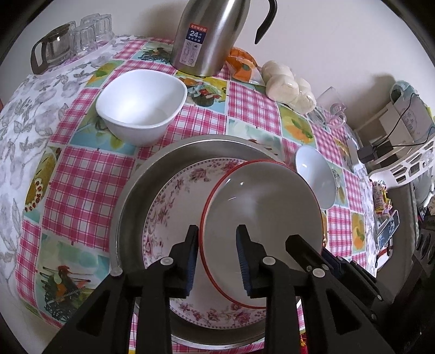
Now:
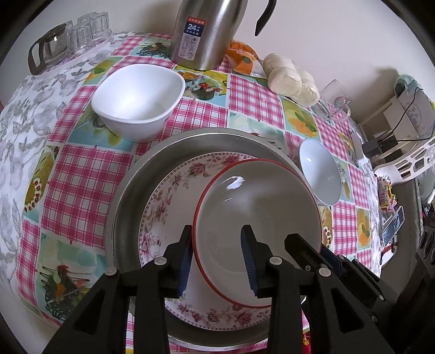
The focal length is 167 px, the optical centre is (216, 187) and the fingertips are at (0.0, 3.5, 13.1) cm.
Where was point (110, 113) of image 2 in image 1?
[114, 117]
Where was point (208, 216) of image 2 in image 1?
[212, 216]
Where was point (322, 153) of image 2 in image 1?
[317, 159]
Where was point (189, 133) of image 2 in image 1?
[192, 139]
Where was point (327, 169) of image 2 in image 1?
[322, 175]
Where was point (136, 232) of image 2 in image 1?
[140, 233]
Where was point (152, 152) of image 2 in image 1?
[156, 156]
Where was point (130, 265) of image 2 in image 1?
[133, 266]
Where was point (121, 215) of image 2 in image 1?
[124, 217]
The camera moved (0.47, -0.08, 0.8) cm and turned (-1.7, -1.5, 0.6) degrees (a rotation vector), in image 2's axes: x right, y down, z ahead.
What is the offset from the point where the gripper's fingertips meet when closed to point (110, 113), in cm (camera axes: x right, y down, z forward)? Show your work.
Same point in image 1: (114, 117)
Lens distortion: too large to triangulate
Depth: about 17.8 cm
Right of the camera: about -14.4 cm
Down from the camera: about -10.0 cm
Offset = (right, down, depth) - fingertips = (-14.4, -10.0, 17.8) - (0.0, 3.5, 13.1) = (-14.4, -13.5, 4.7) cm
Would closing now pinch that exact spot? no
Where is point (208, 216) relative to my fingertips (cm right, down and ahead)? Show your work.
Same point in image 1: (212, 216)
Lens distortion: small
Corrected for the turn = (212, 216) rotated by (1.7, 1.5, -0.6) degrees = (217, 211)
Disparity in x = 217 - 208 = 9 px, too small to triangulate
Depth: about 14.7 cm
Right of the camera = (x - centre x) * depth / focal length = (208 - 216) * 14.7 / 167 = -0.7 cm
Down from the camera = (y - centre y) * depth / focal length = (216 - 187) * 14.7 / 167 = 2.6 cm
Offset = (right, down, depth) - fingertips = (-0.7, 2.6, 14.7) - (0.0, 3.5, 13.1) = (-0.7, -0.9, 1.6) cm
Would closing now pinch that exact spot? no
